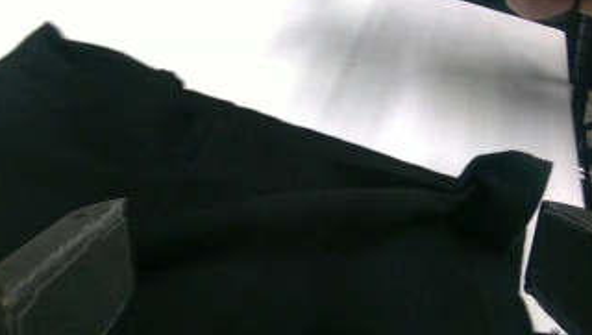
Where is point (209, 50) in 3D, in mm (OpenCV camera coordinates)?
(-61, -82, 287)

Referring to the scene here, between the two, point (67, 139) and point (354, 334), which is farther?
point (67, 139)

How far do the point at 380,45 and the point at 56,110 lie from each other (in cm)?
23.0

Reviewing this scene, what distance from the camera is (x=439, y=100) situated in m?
0.29

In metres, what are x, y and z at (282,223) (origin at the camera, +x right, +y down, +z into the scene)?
(-0.007, 0.028, 0.201)

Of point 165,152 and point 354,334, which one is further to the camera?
point 165,152

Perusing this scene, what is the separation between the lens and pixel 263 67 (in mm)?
284

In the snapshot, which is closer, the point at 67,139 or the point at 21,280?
the point at 21,280

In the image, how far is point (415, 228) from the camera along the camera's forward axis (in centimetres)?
21.0

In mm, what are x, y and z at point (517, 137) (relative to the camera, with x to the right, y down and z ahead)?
(151, -20, 275)

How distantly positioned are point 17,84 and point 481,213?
0.867ft

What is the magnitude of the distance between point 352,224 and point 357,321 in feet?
0.16

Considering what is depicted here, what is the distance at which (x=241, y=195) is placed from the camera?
209mm

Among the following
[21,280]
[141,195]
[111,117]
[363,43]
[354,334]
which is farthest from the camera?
[363,43]

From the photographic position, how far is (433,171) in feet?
0.79

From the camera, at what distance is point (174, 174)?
211 mm

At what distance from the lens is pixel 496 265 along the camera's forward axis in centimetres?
20.3

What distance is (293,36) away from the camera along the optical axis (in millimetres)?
310

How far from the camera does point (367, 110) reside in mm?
271

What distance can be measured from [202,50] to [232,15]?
49mm

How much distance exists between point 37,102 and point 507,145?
0.955ft

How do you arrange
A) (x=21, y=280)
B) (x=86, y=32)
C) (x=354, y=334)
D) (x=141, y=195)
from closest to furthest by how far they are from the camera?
(x=21, y=280)
(x=354, y=334)
(x=141, y=195)
(x=86, y=32)

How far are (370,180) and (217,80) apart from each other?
121 mm
